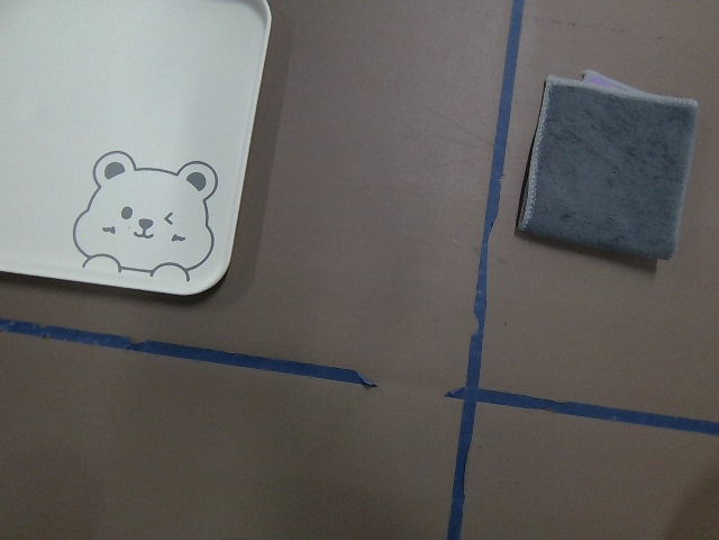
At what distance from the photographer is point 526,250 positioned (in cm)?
42.0

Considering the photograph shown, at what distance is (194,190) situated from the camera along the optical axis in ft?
1.392

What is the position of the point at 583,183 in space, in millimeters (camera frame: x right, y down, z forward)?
(179, -68, 418)

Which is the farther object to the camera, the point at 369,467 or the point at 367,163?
the point at 367,163

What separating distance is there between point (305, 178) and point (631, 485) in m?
0.348

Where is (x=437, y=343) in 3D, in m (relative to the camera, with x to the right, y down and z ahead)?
(0.060, 0.059, 0.408)

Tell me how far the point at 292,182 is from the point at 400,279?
0.390ft

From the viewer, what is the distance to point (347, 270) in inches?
16.39

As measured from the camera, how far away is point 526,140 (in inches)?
17.14

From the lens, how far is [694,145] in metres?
0.436

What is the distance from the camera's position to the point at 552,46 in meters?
0.448

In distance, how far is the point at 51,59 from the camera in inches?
17.39

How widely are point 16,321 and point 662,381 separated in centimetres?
50.8

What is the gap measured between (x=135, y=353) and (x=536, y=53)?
0.415 metres

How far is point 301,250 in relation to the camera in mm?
418

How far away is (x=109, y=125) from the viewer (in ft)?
1.420

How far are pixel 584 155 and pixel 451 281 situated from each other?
0.150 meters

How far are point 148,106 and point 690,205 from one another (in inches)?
18.00

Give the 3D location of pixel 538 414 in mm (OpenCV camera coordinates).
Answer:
(137, 113, 400)

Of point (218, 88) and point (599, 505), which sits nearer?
point (599, 505)

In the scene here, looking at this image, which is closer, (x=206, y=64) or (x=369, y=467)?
(x=369, y=467)
